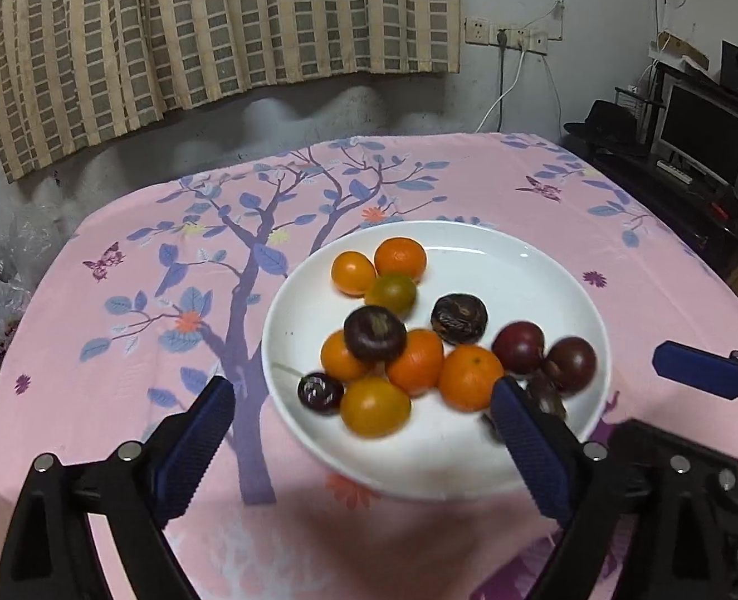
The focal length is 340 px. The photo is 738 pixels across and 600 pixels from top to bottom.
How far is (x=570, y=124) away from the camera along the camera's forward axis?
3.251 feet

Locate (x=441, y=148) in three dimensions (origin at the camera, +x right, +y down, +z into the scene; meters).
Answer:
(0.123, -0.254, 0.528)

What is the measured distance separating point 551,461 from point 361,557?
0.139 metres

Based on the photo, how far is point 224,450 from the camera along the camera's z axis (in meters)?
0.198

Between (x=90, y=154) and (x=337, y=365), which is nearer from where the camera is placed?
(x=337, y=365)

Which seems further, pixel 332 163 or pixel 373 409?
pixel 332 163

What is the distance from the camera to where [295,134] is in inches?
34.85

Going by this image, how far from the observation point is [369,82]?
2.742ft

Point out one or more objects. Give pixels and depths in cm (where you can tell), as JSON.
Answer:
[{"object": "white plate", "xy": [506, 267], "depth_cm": 29.8}, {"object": "table", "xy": [116, 340], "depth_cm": 25.9}, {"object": "curtain", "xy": [221, 5]}]

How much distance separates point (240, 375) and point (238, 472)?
0.074 metres

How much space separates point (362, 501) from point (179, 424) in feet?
0.444

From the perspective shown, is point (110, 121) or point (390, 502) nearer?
point (390, 502)

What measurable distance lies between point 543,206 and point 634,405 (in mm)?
288

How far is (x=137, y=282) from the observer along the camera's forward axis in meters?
0.315

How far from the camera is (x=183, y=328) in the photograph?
27.2cm

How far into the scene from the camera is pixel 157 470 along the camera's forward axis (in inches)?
2.44

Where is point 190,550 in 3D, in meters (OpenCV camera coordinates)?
(-0.106, 0.153, 0.145)

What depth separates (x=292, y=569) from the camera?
0.144 meters
